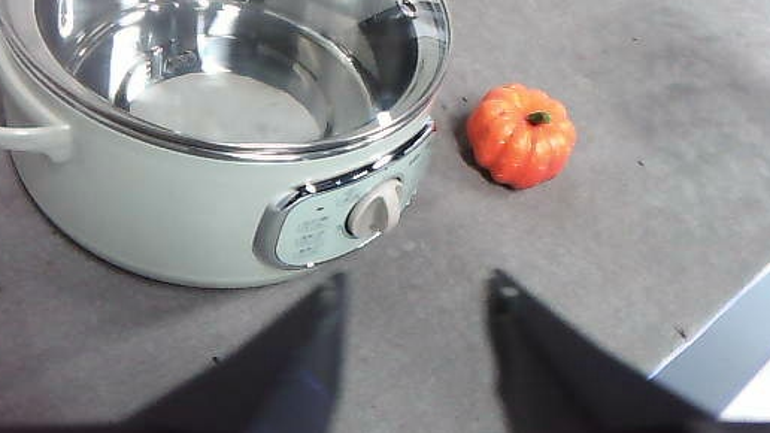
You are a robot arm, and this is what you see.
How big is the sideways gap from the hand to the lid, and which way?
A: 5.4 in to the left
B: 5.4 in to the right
A
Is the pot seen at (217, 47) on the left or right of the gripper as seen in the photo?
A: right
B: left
B
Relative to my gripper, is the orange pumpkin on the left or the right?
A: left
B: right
B
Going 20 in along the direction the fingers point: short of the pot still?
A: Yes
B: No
B
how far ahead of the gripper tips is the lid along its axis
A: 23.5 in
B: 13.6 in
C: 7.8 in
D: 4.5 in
B
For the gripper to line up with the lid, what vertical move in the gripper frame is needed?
0.2 in up.
